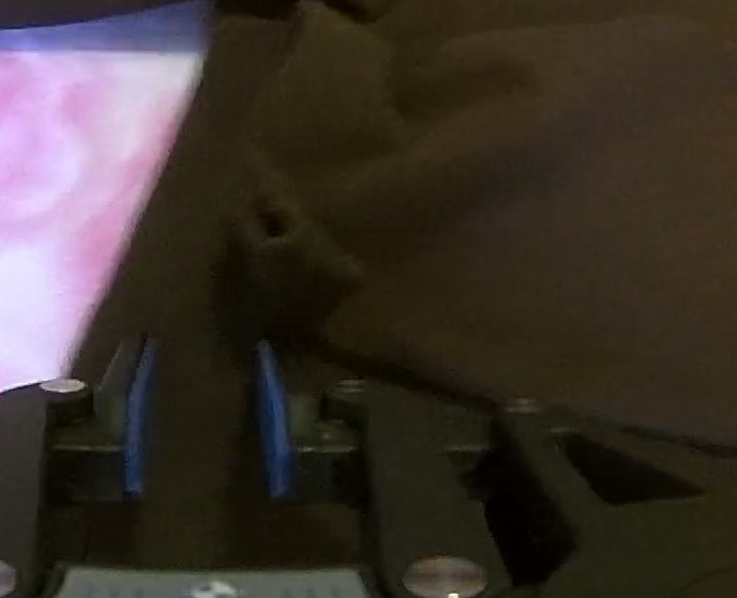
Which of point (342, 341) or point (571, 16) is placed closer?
point (342, 341)

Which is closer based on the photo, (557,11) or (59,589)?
(59,589)

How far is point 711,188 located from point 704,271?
25 mm

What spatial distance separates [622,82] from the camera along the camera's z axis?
189 millimetres

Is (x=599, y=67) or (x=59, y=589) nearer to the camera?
(x=59, y=589)

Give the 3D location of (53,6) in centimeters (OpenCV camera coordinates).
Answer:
(-7.6, -7.1, 17.2)

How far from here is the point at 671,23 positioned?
20.6cm

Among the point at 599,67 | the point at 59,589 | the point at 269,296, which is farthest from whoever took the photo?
the point at 599,67

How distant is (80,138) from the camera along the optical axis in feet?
0.528

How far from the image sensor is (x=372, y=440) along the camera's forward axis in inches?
3.54

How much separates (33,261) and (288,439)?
76mm

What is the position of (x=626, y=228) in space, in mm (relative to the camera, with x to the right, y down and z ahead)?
(59, -14, 174)

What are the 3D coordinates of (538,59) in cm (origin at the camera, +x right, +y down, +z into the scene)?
(4.4, -5.8, 18.9)

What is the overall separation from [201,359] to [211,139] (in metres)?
0.051

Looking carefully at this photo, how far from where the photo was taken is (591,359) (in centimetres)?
15.8

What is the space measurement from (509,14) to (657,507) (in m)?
0.168

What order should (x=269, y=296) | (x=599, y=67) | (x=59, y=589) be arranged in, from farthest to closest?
(x=599, y=67) → (x=269, y=296) → (x=59, y=589)

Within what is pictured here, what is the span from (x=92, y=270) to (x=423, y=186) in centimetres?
6.9

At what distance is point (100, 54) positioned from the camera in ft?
0.565

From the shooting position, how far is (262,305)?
0.479ft

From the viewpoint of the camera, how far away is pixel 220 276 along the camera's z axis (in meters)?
0.148

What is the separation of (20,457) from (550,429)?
5.9 cm

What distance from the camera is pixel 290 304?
0.480ft
